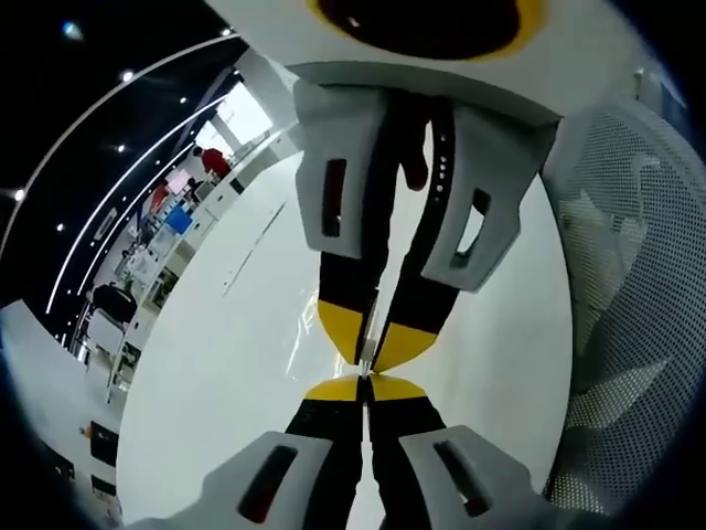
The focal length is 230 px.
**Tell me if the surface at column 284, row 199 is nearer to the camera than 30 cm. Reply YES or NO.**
NO

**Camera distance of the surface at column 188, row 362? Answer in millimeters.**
377

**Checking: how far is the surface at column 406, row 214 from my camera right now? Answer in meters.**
0.324

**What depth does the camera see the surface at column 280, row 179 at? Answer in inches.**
32.1

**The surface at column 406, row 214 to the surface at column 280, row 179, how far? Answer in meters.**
0.666

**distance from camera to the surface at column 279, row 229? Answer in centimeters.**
51.1

